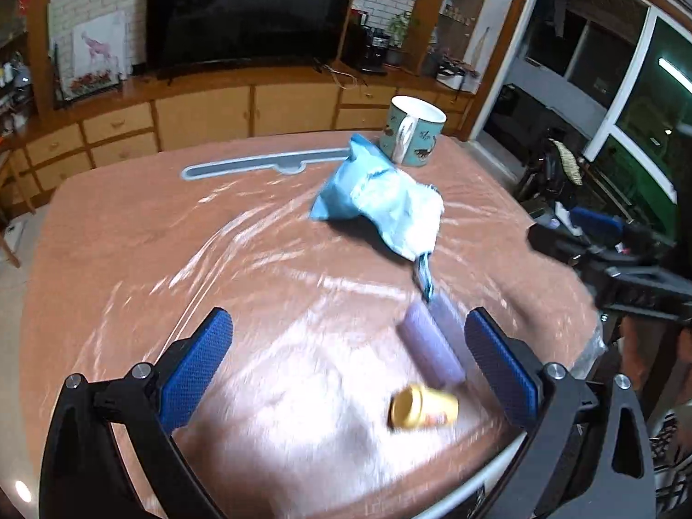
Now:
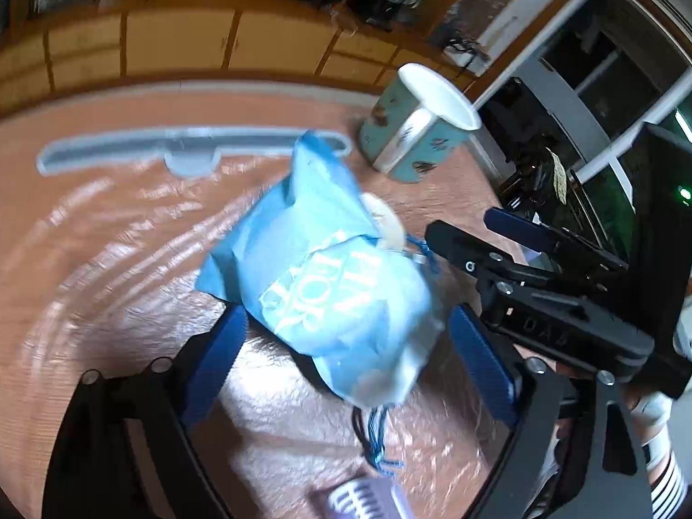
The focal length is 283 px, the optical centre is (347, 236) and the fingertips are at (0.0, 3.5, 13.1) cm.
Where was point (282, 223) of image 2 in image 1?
[352, 167]
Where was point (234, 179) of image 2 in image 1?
[317, 172]
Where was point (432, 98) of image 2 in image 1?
[414, 110]
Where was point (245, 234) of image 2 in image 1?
[337, 176]
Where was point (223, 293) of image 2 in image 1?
[327, 215]
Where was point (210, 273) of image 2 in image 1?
[318, 205]
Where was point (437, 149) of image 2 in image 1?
[425, 138]
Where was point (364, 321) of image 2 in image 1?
[399, 201]
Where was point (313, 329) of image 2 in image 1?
[377, 205]
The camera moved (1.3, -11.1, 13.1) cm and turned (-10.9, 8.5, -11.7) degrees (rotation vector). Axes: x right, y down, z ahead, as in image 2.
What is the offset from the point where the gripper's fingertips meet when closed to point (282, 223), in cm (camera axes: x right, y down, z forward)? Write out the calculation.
Same point in image 1: (352, 167)
Lens distortion: small
Corrected for the turn = (352, 167) rotated by (10.9, -8.5, 11.7) degrees = (330, 104)
Disparity in y = 104 - 223 = -119 px
Pixels from centre = 104 - 236 = -132 px
Depth = (focal length * move down - pixels from centre * move ahead) / disparity = (283 * (-11.1) - (-132) * 13.1) / (-119) = (-3141.3 - (-1729.2)) / (-119) = -1412.1 / (-119) = 11.9 cm
Right of the camera = (x - centre x) * depth / focal length = (282 - 347) * 11.9 / 283 = -2.7 cm
Down from the camera = (y - centre y) * depth / focal length = (223 - 236) * 11.9 / 283 = -0.5 cm
Offset = (right, down, depth) - fingertips = (-2.7, -0.5, 11.9) - (0.0, 3.5, 13.1) = (-2.7, -4.0, -1.2) cm
Between the fingers? no
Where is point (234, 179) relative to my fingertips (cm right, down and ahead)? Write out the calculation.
Same point in image 1: (317, 172)
Lens distortion: small
Corrected for the turn = (317, 172) rotated by (10.9, -8.5, 11.7) degrees = (291, 100)
Disparity in y = 100 - 179 = -79 px
Pixels from centre = 100 - 236 = -136 px
Depth = (focal length * move down - pixels from centre * move ahead) / disparity = (283 * (-11.1) - (-136) * 13.1) / (-79) = (-3141.3 - (-1781.6)) / (-79) = -1359.7 / (-79) = 17.2 cm
Right of the camera: about -7.4 cm
Down from the camera: about -3.8 cm
Offset = (right, down, depth) - fingertips = (-7.4, -3.8, 17.2) - (0.0, 3.5, 13.1) = (-7.4, -7.3, 4.1) cm
Between the fingers? no
